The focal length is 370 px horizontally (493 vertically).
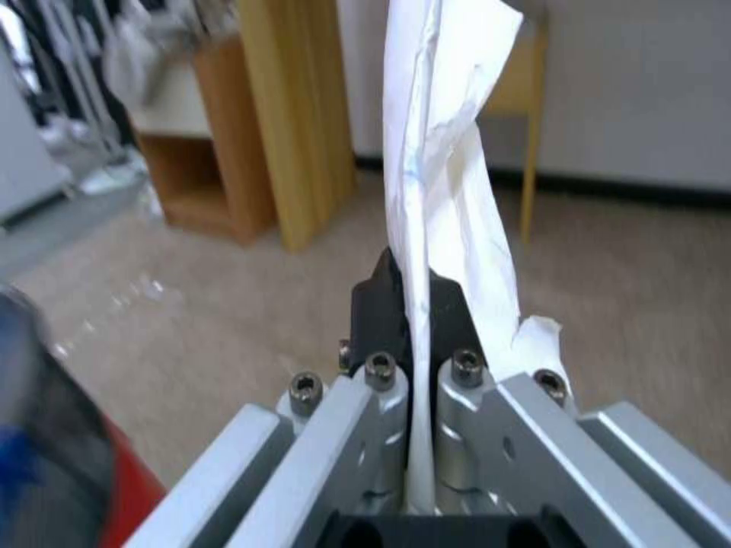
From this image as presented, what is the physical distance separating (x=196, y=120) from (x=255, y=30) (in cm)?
32.9

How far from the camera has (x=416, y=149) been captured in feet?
0.395

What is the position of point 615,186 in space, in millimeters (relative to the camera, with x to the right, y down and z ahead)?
(739, -200, 1103)

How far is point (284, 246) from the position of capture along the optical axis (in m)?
1.171

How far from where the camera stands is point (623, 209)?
1.072 m

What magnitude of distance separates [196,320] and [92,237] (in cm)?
83.2

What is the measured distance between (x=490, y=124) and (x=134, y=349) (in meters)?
1.141

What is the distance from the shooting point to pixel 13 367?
0.739 ft

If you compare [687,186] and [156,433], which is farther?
[687,186]

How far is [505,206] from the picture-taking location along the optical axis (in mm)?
1176

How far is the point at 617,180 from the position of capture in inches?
43.25

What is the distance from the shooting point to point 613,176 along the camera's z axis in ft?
3.627

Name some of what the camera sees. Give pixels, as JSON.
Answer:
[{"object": "white sole", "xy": [449, 160]}]

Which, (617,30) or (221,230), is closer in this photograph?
(617,30)

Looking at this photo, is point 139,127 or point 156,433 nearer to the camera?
point 156,433

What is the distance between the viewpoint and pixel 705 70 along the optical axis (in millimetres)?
927

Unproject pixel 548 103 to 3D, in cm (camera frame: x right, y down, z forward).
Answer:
(54.2, -38.8, 110.9)

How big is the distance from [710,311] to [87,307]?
1.620m
